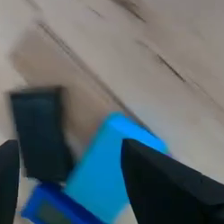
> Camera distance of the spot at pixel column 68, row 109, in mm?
183 mm
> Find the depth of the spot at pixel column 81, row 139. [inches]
7.4 in
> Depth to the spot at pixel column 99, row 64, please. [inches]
6.5 in
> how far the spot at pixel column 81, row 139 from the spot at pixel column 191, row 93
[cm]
7.1 cm
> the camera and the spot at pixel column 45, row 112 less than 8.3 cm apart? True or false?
False
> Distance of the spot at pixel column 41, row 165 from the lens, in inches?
7.3 in
